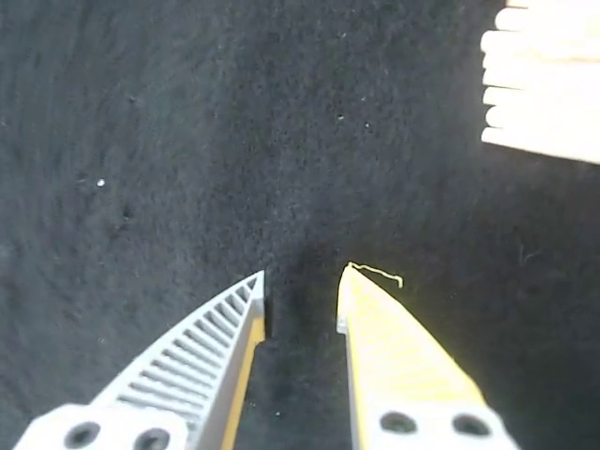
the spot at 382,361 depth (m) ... 0.090
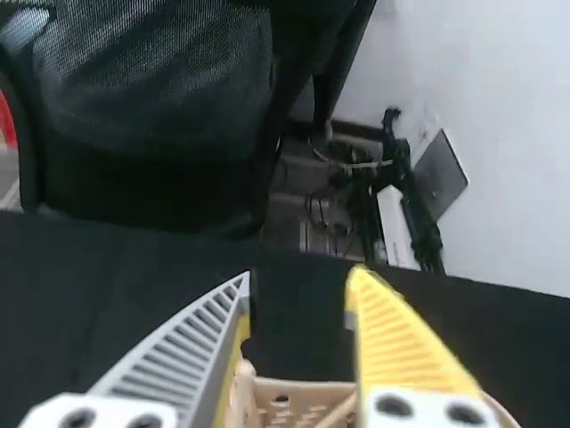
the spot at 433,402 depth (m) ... 0.072
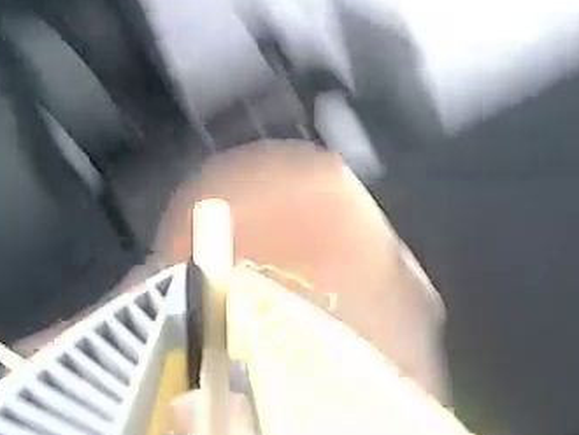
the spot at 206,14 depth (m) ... 1.781
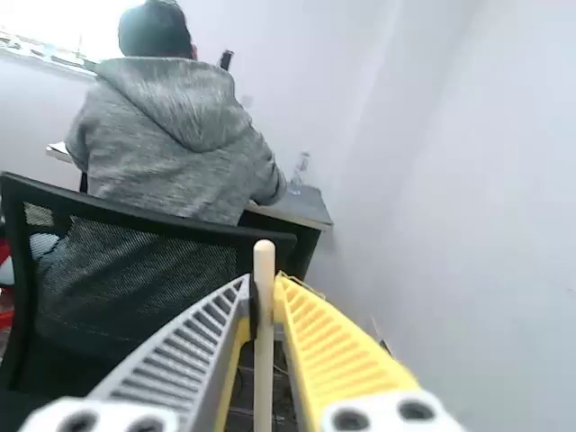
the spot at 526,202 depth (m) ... 1.017
